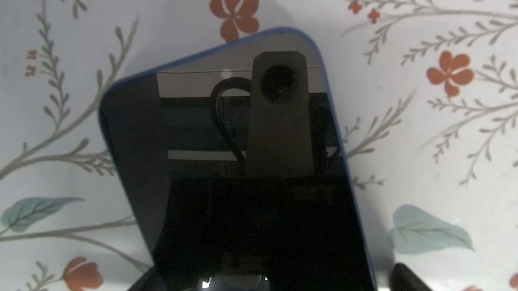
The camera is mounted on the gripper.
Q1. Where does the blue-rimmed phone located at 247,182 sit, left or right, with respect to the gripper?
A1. left

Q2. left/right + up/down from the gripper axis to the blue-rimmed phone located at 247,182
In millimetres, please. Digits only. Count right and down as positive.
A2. -10, -33

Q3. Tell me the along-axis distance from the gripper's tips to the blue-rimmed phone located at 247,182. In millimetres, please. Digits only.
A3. 11

